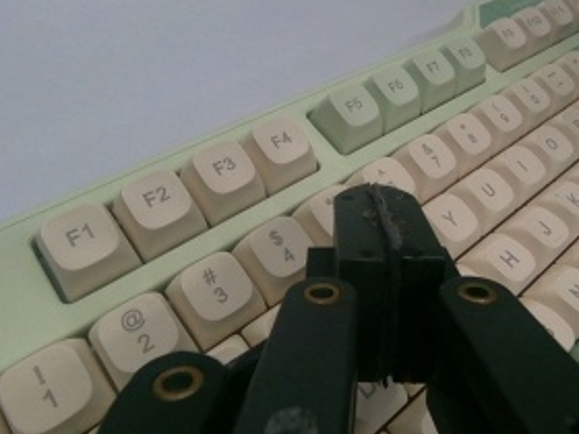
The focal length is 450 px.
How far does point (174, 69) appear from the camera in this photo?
0.20 meters

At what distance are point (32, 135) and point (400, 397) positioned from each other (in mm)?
154

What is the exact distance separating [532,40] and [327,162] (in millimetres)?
112

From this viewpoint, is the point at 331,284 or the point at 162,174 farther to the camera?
the point at 162,174

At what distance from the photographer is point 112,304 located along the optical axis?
4.18 inches

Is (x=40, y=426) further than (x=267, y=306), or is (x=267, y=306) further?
(x=267, y=306)

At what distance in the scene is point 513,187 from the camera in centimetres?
14.0

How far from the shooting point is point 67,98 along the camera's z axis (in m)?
0.18

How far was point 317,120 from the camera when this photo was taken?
0.14m

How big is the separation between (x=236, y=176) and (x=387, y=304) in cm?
5.9

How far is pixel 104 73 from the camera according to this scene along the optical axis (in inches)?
7.56

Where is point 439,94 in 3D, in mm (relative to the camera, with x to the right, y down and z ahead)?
(53, -43, 155)

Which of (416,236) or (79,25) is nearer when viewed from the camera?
(416,236)

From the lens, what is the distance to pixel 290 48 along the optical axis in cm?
21.5

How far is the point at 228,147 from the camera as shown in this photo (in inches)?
4.82

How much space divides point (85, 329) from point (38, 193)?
73 millimetres

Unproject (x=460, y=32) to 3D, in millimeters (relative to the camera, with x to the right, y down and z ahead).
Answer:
(74, -80, 188)
